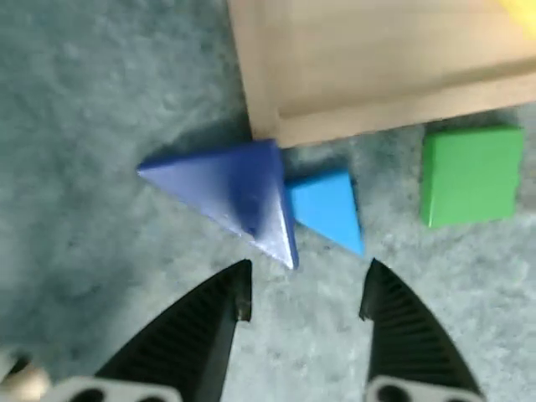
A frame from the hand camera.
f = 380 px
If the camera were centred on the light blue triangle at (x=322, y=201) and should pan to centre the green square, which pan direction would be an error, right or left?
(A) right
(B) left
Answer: (B)
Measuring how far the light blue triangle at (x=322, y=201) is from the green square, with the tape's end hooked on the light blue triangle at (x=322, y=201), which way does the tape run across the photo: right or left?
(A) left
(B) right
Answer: (B)
